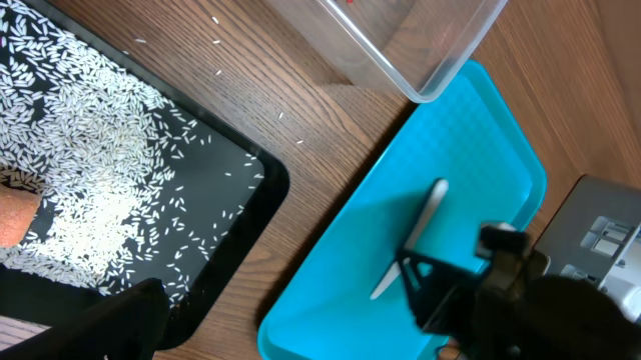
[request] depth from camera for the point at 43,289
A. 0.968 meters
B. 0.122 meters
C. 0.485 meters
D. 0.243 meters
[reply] D
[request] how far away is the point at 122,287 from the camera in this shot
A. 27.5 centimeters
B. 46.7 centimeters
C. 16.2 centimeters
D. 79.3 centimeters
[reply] A
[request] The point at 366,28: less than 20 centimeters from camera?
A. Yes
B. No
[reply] B
